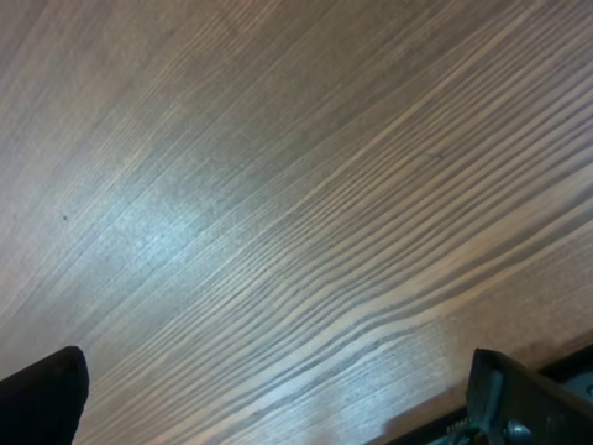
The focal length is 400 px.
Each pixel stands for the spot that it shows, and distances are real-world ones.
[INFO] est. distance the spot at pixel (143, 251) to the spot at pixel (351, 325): 21 centimeters
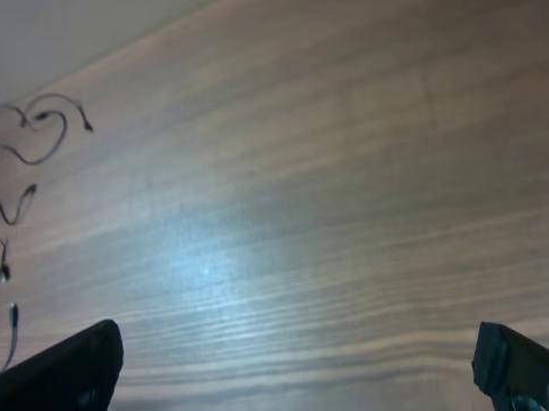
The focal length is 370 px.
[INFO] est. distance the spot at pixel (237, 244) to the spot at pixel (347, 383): 22 centimeters
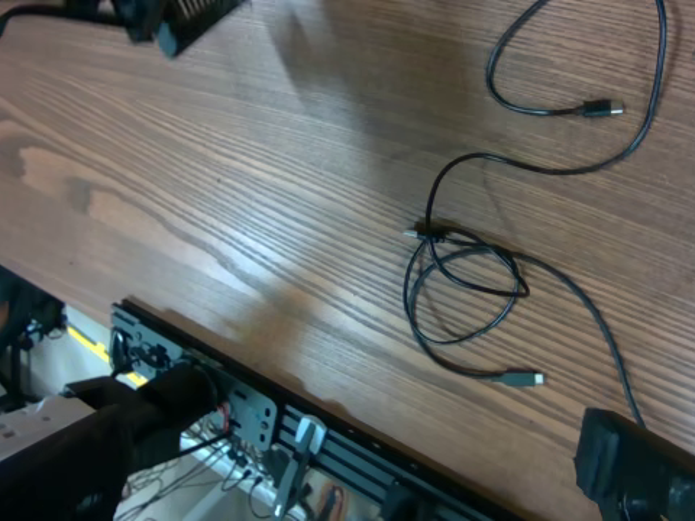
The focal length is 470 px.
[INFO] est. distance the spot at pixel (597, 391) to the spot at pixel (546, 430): 5 centimeters
